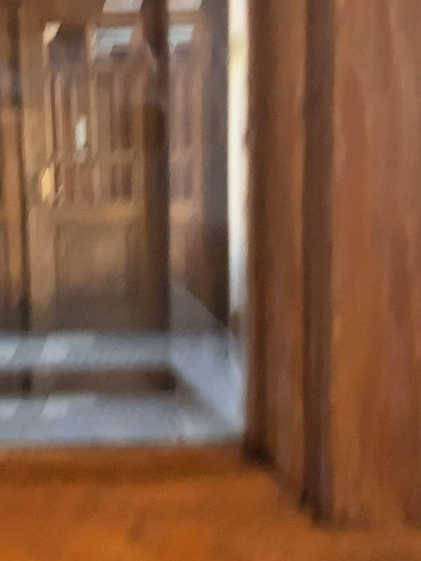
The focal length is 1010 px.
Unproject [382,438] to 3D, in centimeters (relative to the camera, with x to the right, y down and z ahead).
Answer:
(4, 4, 26)

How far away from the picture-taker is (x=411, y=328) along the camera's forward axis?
0.26 m

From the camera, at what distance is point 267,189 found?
0.86 feet

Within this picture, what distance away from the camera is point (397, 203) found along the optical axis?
0.84 ft

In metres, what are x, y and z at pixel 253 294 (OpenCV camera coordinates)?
(0.01, 0.00, 0.27)

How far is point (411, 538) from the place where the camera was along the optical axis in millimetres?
272

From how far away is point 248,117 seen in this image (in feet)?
0.85

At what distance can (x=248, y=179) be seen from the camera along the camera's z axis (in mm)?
260

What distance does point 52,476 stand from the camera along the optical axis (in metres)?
0.27

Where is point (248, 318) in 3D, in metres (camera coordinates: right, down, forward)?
(0.01, 0.01, 0.27)

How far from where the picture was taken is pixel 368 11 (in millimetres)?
248

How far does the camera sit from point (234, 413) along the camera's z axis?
32 cm
